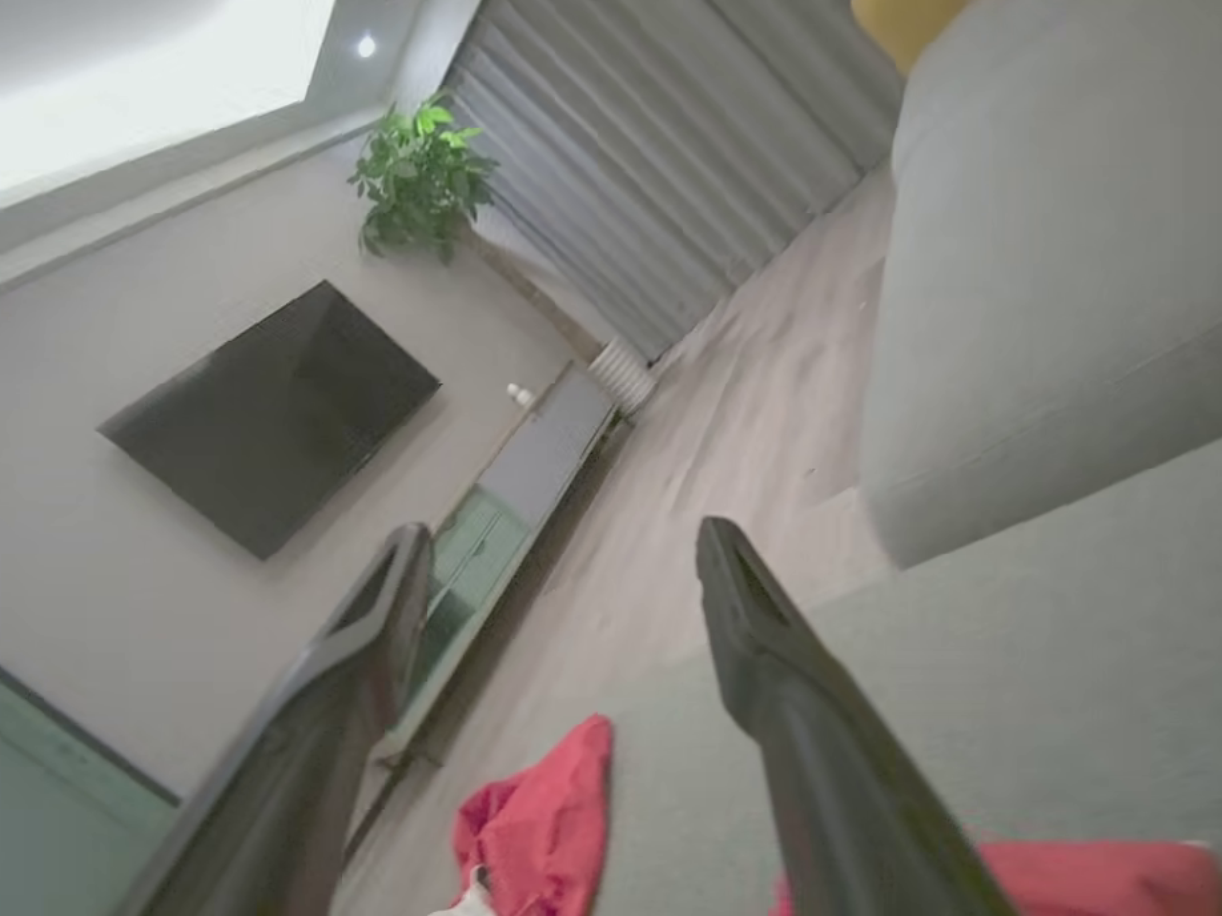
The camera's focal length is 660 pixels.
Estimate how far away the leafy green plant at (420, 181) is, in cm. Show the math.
Actual span ~ 75.3 cm
Edge pixels: (371, 250), (458, 129)
Span in the image = sqrt((458 - 371)**2 + (250 - 129)**2) = 149 px
Distance = focal length * actual span / span in the image = 660 * 75.3 / 149 = 333.5 cm
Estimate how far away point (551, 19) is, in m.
3.34
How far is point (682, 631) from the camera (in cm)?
146.1
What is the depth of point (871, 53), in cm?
292.0
